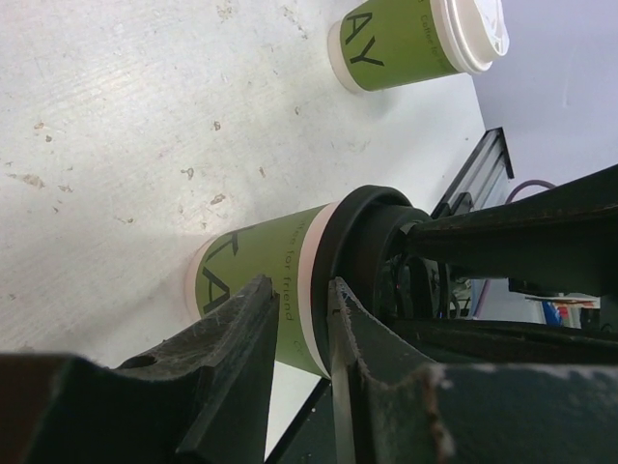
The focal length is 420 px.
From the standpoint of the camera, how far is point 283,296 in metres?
0.165

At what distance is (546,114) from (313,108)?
488 mm

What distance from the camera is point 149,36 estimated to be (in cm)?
22.5

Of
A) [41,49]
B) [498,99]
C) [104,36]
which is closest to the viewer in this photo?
[41,49]

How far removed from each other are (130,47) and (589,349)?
23.4 centimetres

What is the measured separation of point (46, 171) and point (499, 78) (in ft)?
2.159

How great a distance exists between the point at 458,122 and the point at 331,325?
0.525m

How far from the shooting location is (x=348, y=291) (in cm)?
12.4

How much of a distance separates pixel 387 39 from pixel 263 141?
122mm

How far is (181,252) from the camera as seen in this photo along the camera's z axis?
23.1 cm

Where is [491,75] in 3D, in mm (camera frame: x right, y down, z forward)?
(287, -245, 652)

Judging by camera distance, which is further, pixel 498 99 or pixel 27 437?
pixel 498 99

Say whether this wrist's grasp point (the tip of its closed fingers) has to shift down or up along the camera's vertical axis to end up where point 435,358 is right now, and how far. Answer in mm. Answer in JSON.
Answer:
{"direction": "down", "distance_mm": 21}

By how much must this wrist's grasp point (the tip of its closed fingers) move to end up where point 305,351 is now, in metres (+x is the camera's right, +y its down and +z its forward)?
(0.003, 0.028, 0.014)

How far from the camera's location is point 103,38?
20.6 cm

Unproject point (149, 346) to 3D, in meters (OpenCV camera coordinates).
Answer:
(-0.082, 0.059, 0.214)

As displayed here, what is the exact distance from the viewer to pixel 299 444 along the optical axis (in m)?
0.293

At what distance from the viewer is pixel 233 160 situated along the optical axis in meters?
0.263

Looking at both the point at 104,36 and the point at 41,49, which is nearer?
the point at 41,49

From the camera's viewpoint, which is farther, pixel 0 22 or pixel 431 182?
pixel 431 182

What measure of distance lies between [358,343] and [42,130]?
0.174 metres

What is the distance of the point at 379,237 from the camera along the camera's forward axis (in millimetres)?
154

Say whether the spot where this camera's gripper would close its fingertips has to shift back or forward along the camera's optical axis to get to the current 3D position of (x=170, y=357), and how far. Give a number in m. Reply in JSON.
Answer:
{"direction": "back", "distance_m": 0.073}

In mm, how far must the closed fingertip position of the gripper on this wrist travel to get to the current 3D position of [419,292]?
56

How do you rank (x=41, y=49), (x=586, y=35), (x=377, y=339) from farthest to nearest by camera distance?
(x=586, y=35) > (x=41, y=49) > (x=377, y=339)

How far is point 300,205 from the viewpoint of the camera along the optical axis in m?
0.309

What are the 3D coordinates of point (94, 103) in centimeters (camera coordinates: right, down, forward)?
(-10.3, -6.1, 20.0)
